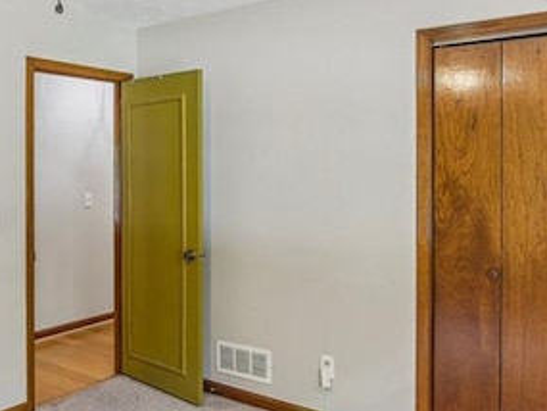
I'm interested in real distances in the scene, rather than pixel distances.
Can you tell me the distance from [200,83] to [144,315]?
5.04 feet

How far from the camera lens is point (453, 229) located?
2.88 m

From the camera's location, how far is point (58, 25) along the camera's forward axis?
10.2 feet

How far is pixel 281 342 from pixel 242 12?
1.93 meters

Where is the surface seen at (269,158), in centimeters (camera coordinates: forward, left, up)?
(327, 4, 28)

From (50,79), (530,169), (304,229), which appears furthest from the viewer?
(50,79)

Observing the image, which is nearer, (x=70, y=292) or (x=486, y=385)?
(x=486, y=385)

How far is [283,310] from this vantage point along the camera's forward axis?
3295mm

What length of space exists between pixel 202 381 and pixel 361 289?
112 cm

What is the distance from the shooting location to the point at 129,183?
363 centimetres

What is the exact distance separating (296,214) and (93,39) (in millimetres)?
1677

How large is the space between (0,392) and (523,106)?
297 cm

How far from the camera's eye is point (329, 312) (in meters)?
3.16

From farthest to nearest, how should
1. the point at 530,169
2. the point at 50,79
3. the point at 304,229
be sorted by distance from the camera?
the point at 50,79
the point at 304,229
the point at 530,169

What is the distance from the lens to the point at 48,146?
178 inches

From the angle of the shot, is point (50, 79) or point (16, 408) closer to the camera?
point (16, 408)

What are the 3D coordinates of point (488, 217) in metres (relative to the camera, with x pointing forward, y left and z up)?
(2.81, -0.96, -0.04)

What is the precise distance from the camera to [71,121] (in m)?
4.69

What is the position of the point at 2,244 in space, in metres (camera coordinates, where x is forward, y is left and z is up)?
(2.89, 1.48, -0.22)

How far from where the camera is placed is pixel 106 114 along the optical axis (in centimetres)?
496

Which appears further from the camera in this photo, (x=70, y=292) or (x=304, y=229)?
(x=70, y=292)

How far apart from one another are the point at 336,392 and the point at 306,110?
151 cm

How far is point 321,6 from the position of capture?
3.06 metres
